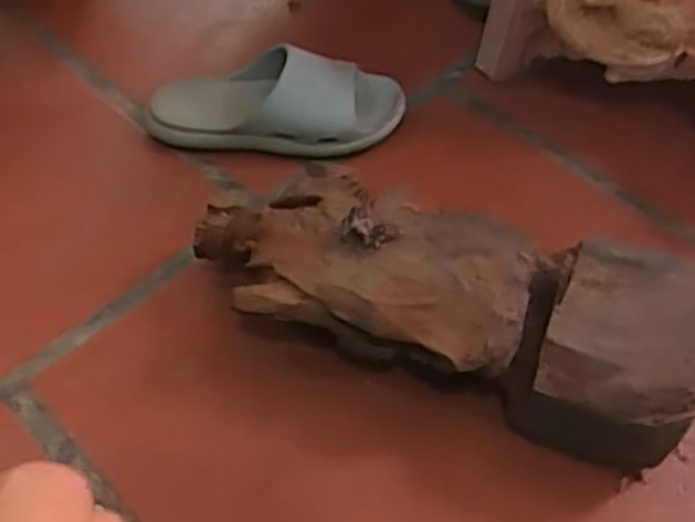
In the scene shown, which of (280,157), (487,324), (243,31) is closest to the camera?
(487,324)

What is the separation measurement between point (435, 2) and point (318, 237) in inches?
17.23

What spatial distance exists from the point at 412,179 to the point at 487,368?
0.264 meters

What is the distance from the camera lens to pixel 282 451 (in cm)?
55.3

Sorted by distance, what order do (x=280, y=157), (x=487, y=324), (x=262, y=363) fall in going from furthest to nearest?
1. (x=280, y=157)
2. (x=262, y=363)
3. (x=487, y=324)

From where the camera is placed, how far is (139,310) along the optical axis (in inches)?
24.04

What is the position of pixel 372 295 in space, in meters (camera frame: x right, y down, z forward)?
(0.018, 0.024, 0.531)

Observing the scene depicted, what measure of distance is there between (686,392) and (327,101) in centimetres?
42.9

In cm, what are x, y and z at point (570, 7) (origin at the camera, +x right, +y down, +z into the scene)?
(20.4, -23.1, 69.2)

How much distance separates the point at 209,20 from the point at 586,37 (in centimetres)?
41.8

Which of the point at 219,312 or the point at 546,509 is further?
the point at 219,312

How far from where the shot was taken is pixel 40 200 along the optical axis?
68.2 cm

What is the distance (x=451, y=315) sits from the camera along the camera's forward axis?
1.709 ft

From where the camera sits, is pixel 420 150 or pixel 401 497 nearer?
pixel 401 497

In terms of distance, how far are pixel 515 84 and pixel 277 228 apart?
1.120 ft

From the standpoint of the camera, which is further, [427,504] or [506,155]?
[506,155]

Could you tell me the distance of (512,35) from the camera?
2.482 feet

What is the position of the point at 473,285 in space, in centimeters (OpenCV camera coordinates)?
(8.8, 1.7, 52.8)

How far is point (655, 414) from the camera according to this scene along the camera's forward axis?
0.477m

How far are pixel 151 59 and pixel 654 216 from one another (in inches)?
21.96

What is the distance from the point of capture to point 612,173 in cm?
71.4

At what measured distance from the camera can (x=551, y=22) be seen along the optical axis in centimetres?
71.3

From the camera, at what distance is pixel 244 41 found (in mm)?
842
